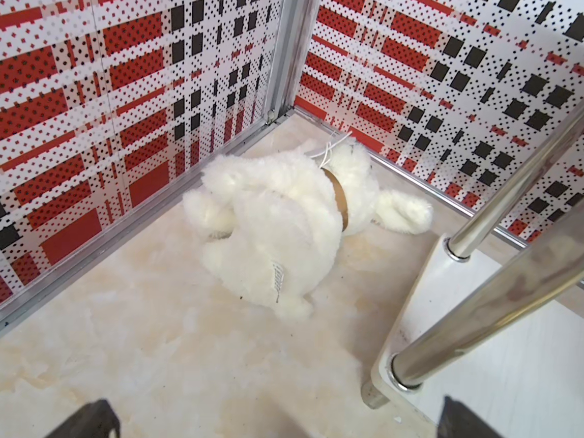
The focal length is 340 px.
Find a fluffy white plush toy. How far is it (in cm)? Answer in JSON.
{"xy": [276, 209], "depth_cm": 29.4}
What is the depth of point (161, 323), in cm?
33.5
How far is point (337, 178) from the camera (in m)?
0.38
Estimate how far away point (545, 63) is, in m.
0.42
